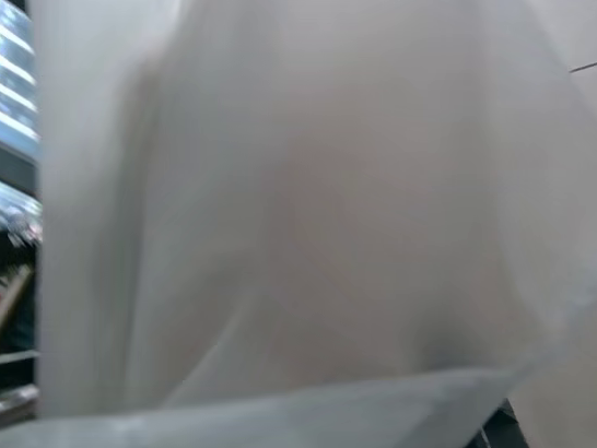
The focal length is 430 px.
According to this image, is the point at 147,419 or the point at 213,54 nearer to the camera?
the point at 147,419

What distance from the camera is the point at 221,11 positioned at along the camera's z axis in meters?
0.124

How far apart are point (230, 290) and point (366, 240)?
39 millimetres

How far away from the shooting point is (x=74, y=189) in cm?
10.7

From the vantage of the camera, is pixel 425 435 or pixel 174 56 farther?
pixel 174 56

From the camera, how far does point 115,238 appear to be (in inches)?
4.14

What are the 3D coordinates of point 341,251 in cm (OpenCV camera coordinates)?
(1.1, 0.7, 11.6)

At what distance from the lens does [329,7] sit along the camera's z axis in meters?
0.127

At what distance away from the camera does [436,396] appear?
98 millimetres

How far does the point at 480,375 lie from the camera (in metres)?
0.104

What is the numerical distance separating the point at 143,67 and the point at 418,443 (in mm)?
182

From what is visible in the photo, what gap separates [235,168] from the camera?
139 mm

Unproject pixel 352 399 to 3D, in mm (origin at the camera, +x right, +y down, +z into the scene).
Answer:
(12, 38, 94)

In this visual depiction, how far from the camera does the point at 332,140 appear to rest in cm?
11.8

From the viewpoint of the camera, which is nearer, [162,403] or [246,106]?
[162,403]

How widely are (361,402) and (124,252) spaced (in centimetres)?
6.6

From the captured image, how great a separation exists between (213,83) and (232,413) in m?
0.088

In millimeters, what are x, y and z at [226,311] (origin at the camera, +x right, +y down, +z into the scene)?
(-18, 22, 107)

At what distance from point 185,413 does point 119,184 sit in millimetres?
60

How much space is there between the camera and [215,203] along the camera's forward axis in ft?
0.369

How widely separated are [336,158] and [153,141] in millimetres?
52
